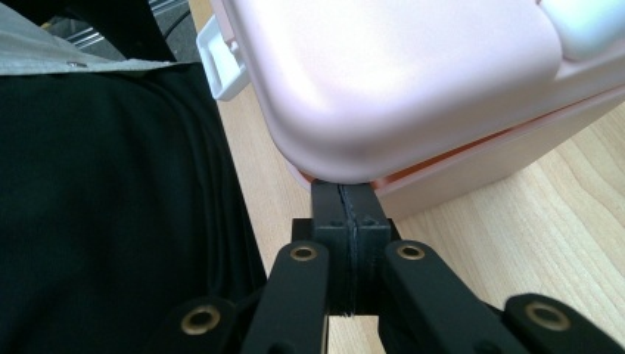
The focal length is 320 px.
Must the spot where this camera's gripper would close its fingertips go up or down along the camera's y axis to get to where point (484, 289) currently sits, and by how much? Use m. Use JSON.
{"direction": "down", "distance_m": 0.067}

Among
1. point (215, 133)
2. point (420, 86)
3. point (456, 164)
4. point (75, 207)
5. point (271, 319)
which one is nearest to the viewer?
point (271, 319)

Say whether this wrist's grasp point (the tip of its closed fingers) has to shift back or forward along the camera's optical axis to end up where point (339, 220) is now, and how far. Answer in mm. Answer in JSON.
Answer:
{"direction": "back", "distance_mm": 35}

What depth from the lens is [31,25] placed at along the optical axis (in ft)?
0.846

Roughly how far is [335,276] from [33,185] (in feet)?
0.708

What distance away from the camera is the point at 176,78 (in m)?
0.322

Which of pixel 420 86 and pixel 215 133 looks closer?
pixel 420 86

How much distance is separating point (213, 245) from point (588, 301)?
0.860 ft

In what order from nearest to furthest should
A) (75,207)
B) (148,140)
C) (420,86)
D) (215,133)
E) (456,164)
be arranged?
(420,86)
(456,164)
(75,207)
(148,140)
(215,133)

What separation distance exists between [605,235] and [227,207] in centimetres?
27.4

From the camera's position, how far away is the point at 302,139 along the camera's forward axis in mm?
83

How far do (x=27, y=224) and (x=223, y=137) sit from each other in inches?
6.04

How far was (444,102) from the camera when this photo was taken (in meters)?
0.077

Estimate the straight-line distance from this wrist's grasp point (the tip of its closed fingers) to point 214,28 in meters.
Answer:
0.122

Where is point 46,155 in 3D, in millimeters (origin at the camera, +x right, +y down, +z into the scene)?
(-174, -14, 209)

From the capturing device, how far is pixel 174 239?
0.805 feet

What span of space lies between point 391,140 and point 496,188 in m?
0.183

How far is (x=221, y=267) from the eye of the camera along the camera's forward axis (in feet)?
0.861

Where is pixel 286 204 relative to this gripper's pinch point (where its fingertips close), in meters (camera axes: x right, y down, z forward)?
(-0.028, 0.015, 0.137)

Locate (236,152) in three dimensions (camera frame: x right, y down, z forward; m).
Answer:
(-0.064, -0.020, 0.271)

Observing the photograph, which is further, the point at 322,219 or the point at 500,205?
the point at 500,205

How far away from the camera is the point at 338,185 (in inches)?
3.69

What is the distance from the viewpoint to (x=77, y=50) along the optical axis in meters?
0.291

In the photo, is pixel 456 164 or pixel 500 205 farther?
pixel 500 205

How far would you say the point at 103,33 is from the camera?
0.337 m

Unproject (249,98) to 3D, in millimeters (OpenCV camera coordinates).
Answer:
(-55, -69, 283)

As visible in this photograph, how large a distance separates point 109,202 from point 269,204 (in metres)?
0.111
